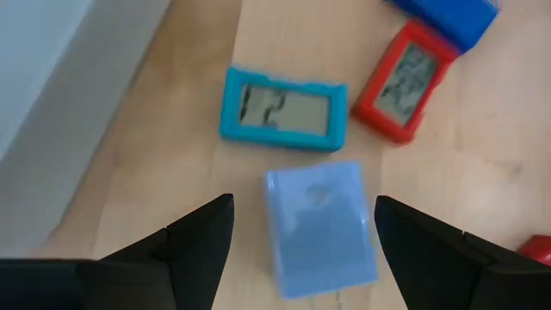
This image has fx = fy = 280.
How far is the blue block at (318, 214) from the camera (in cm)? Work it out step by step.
Real size ~ 5.3 cm
Endpoints: (311, 166), (329, 291)
Apparent size = sqrt((329 - 311)**2 + (291 - 166)**2) = 126 px
Distance = focal length * real size / apparent size = 280 * 5.3 / 126 = 11.8 cm
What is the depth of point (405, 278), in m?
0.085
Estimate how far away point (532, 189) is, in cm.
17.3
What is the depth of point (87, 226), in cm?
13.1
